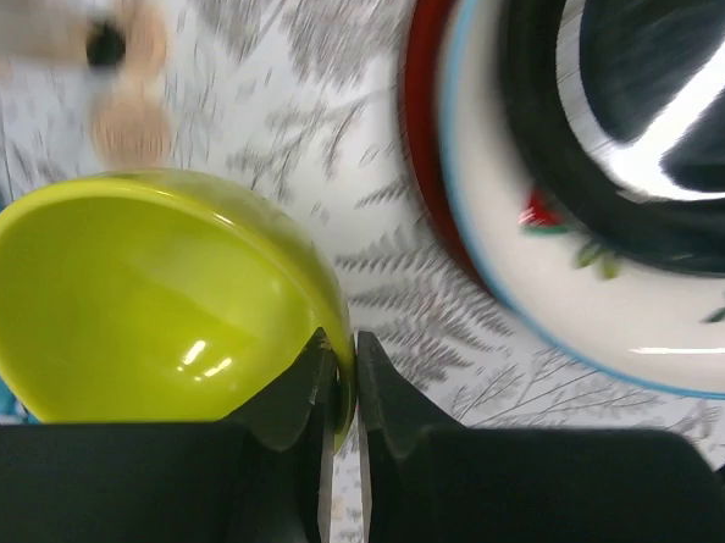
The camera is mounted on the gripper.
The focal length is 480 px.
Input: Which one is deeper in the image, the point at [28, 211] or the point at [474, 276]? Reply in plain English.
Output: It's the point at [474, 276].
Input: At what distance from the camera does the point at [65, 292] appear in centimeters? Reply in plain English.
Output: Depth: 14.8cm.
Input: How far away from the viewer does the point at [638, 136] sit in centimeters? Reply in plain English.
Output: I'd say 16.6cm.
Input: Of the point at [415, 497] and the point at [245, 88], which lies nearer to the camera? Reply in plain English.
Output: Pretty sure it's the point at [415, 497].
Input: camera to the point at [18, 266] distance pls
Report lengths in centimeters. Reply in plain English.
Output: I'd estimate 13.0cm.
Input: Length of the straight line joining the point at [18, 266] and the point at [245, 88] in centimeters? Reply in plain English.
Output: approx 11.7cm
